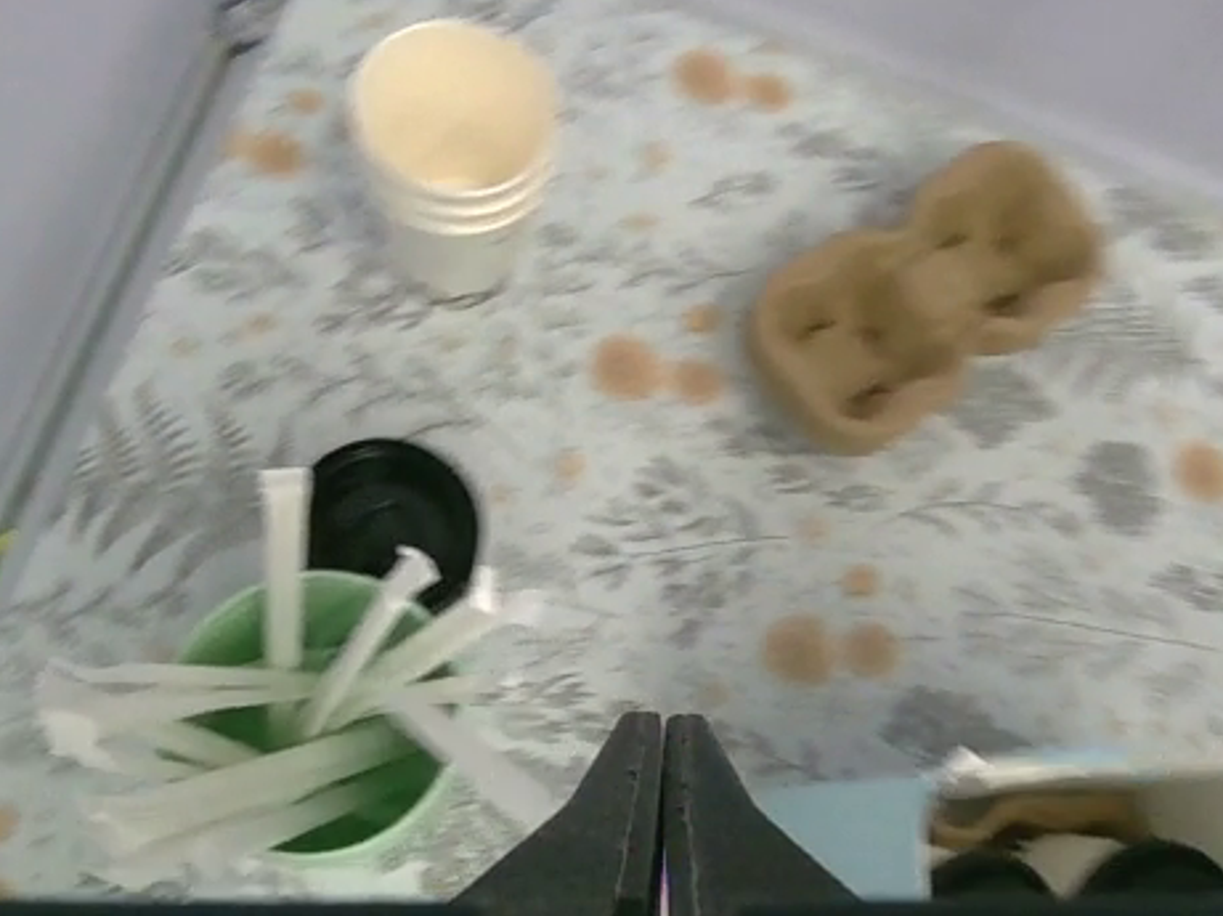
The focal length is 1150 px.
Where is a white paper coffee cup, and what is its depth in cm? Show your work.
Pixel: (452, 99)
Edges: (452, 22), (452, 296)
Span in the image = 296 - 22 = 274 px
Real span ~ 12.6 cm
Depth = focal length * real span / span in the image = 1150 * 12.6 / 274 = 52.9 cm
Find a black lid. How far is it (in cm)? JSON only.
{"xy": [396, 500], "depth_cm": 55.1}
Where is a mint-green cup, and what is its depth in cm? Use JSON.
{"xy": [404, 784], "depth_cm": 44.1}
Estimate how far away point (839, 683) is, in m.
0.61
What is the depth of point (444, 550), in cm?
54.9
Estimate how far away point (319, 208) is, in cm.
62.2
